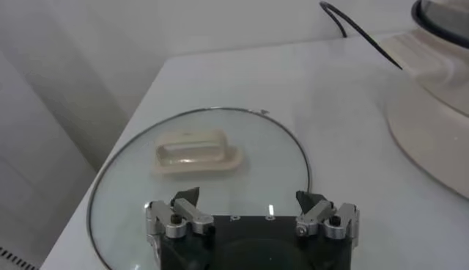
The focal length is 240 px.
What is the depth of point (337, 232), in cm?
14.2
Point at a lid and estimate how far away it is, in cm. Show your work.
Location: (253, 189)
Edge pixels: (87, 221), (298, 142)
Size in the image = √((298 - 87)² + (221 - 142)²) = 225 px
True size ≈ 28.7 cm
Distance = focal length · true size / size in the image = 240 · 28.7 / 225 = 30.6 cm
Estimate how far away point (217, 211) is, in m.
0.278
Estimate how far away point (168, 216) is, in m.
0.157
